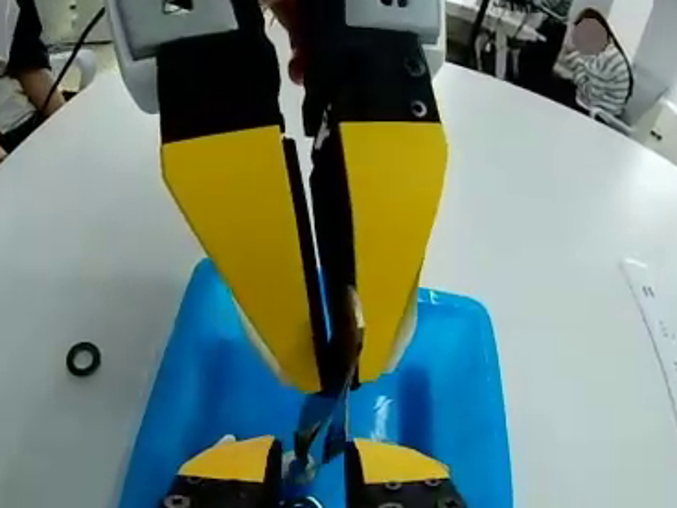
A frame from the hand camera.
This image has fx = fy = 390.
(1) Which is further off, the container near (453,426) or pixel (381,2)?
Solution: I'd go with the container near (453,426).
(2) From this vantage point, how far off is pixel (512,102)? Measure in cm.
Solution: It's about 53.9 centimetres away.
(3) From where the camera stands, is pixel (26,170) or pixel (142,392) closer?
Solution: Pixel (142,392).
(4) Give me the direct distance from the container near (453,426) to pixel (512,249). Measure in cm.
Solution: About 17.0 centimetres, straight-line.
